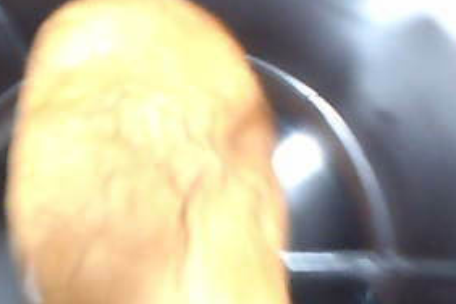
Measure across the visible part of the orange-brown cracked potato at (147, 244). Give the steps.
Real span ≈ 5.0 cm
Edges: (18, 263), (285, 224)
Apparent span = √((285 − 18)² + (263 − 224)²) = 270 px
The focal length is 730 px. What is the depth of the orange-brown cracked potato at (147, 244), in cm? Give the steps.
Distance from the camera = focal length × real span ÷ apparent span = 730 × 5.0 ÷ 270 = 13.5 cm
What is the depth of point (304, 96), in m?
0.219
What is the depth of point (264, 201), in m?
0.135
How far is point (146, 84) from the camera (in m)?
0.135
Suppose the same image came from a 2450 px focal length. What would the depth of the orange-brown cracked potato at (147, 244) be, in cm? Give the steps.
Distance from the camera = focal length × real span ÷ apparent span = 2450 × 5.0 ÷ 270 = 45.4 cm
